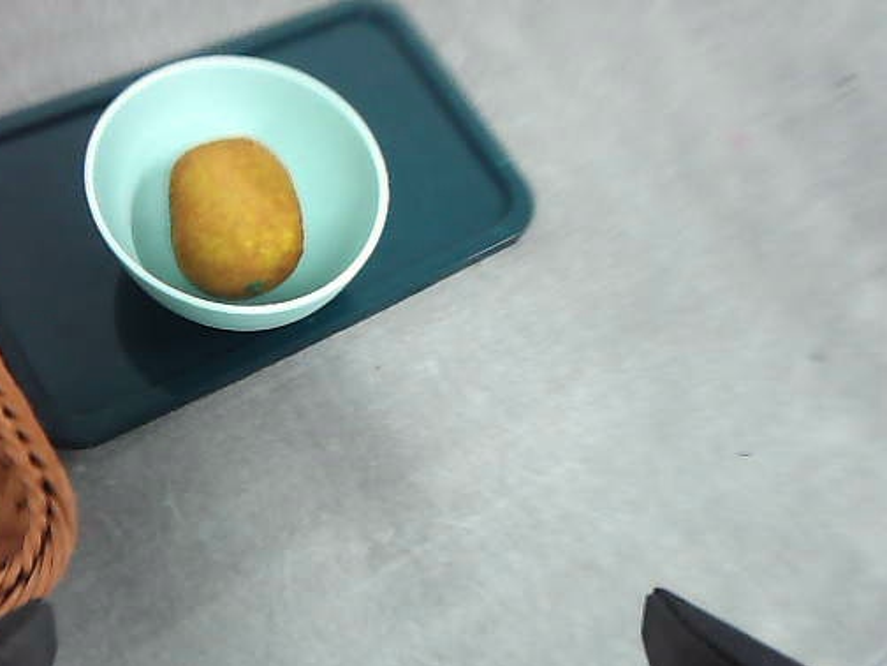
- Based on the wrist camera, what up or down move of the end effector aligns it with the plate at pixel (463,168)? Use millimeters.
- 50mm up
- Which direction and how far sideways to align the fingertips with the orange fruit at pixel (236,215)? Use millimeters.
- 49mm to the left
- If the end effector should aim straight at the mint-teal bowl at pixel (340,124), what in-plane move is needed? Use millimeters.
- 7mm to the left; 71mm up
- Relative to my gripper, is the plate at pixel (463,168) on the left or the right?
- right
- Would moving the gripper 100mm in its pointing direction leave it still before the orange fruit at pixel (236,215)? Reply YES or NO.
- YES
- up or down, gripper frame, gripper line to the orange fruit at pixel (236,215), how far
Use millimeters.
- 36mm up
